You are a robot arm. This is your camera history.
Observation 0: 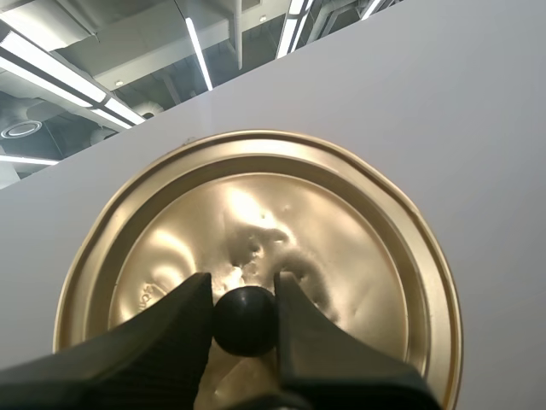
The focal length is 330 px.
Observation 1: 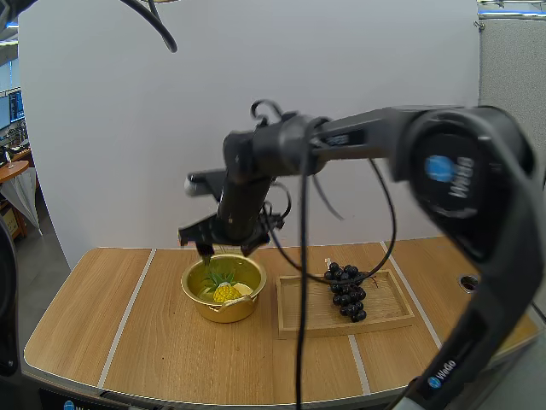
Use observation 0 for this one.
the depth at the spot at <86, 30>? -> about 40.5 cm
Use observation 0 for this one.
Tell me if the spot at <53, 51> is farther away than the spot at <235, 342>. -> yes
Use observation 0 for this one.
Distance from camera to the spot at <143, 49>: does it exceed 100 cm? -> no
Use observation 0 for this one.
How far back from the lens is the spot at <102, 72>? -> about 41.0 cm
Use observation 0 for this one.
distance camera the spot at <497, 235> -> about 22.2 cm
